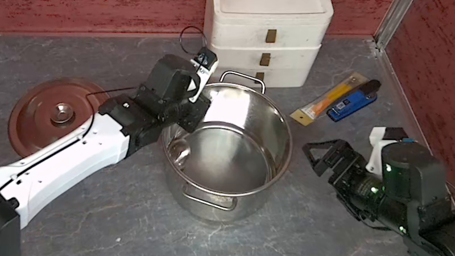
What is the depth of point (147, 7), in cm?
119.0
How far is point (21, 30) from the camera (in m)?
1.27
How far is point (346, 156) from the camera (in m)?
0.64
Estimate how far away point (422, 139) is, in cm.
108.1
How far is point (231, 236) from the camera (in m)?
0.87
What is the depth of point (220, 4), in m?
0.95
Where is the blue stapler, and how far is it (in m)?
(367, 93), 1.085 m
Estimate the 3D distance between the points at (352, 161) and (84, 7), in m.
0.83
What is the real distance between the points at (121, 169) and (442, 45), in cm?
83.7
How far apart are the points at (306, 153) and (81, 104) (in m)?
0.58
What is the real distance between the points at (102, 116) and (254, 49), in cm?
51.6
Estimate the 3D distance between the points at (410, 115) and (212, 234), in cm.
66.4
